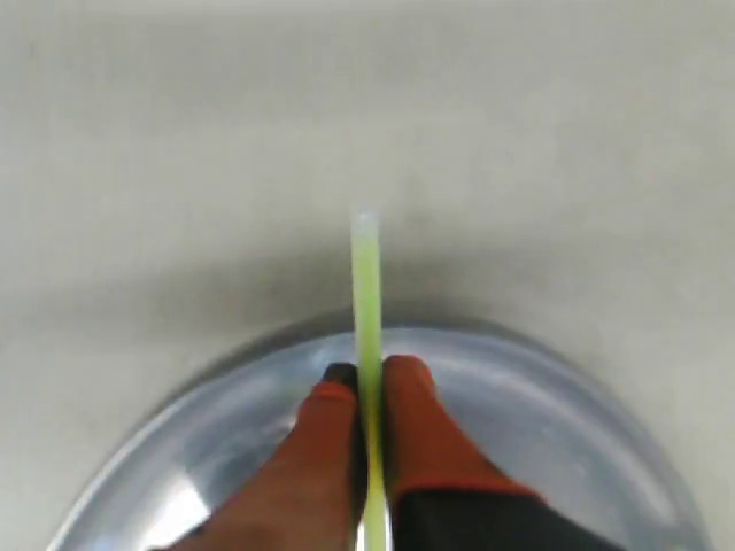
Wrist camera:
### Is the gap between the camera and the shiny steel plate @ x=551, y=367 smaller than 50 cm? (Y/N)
Y

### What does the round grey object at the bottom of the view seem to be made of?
It seems to be made of shiny metal.

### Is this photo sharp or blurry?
The photo is blurry, with soft edges throughout.

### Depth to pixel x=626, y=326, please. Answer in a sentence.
The range from the camera to pixel x=626, y=326 is 23.5 cm.

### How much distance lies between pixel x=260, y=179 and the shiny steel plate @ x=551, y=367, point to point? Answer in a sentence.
The direct distance between pixel x=260, y=179 and the shiny steel plate @ x=551, y=367 works out to 13.5 cm.

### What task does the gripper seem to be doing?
Holding a thin yellow-green stick

